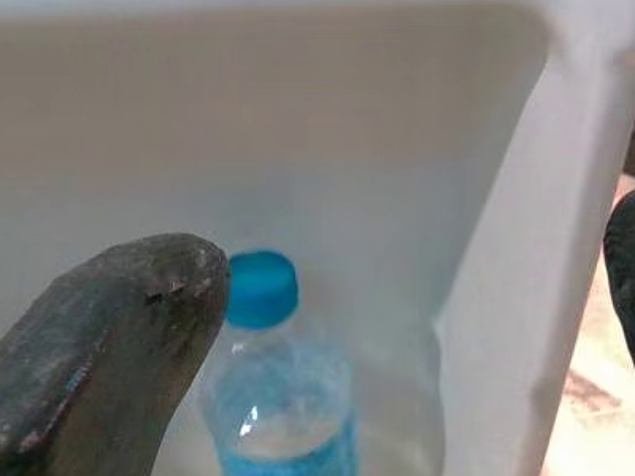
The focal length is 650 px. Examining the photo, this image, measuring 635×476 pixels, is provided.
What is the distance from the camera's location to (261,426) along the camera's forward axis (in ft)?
0.788

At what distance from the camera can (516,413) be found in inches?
8.23

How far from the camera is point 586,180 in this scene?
0.482 ft

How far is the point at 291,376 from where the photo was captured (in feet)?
0.772

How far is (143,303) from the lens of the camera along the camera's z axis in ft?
0.250

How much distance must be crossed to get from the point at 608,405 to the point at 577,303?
2.437ft

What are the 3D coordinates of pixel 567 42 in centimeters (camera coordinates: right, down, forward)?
(5.6, -4.4, 13.9)

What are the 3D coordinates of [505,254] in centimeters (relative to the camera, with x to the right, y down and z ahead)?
(5.8, 0.5, 19.5)

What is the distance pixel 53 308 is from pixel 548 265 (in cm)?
13.5

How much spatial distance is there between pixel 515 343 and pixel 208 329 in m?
0.132

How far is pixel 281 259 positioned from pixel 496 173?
7.5cm

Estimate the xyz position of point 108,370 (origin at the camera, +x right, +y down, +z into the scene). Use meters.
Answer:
(-0.021, 0.014, 0.068)

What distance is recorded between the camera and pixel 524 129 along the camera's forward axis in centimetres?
16.6

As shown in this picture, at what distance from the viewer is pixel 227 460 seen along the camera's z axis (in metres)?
0.251

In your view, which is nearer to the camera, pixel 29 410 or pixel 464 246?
pixel 29 410

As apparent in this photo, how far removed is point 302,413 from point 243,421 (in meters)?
0.022

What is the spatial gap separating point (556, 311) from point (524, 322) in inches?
0.75

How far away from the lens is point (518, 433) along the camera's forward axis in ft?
0.692

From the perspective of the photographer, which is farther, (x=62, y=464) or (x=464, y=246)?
(x=464, y=246)

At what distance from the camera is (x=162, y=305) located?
0.081 m
